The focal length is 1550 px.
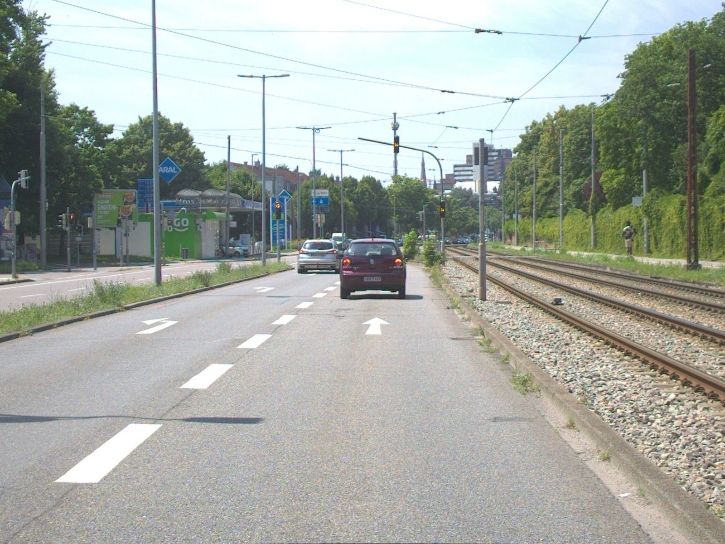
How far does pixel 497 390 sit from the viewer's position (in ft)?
49.0

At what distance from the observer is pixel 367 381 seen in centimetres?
1588

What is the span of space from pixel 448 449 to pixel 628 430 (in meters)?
1.43

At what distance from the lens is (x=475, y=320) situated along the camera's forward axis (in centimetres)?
2726

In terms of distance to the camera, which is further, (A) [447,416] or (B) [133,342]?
(B) [133,342]

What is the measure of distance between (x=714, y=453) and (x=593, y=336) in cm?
1155

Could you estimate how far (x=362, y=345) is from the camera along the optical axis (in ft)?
68.8

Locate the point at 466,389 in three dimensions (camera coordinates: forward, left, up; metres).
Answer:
(15.04, -1.00, -1.13)

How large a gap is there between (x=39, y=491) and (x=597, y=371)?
865 centimetres

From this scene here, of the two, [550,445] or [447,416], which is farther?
[447,416]

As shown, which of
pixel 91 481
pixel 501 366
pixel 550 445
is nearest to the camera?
pixel 91 481

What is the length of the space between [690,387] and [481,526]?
6962mm

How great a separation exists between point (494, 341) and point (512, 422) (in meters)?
9.59

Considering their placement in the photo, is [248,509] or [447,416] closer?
[248,509]

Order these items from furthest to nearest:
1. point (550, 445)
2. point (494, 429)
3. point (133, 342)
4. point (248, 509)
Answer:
point (133, 342)
point (494, 429)
point (550, 445)
point (248, 509)

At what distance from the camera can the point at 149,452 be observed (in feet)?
34.7

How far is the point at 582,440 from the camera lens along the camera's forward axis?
444 inches

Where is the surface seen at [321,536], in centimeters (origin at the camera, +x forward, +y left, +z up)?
(763, 20, -129)

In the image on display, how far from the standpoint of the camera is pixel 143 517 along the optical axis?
326 inches

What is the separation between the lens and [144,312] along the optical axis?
96.2 feet

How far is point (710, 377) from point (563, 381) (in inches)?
54.4

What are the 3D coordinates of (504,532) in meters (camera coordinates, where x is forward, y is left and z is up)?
(7.82, -0.71, -1.30)

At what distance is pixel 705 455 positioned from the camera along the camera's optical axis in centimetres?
1003
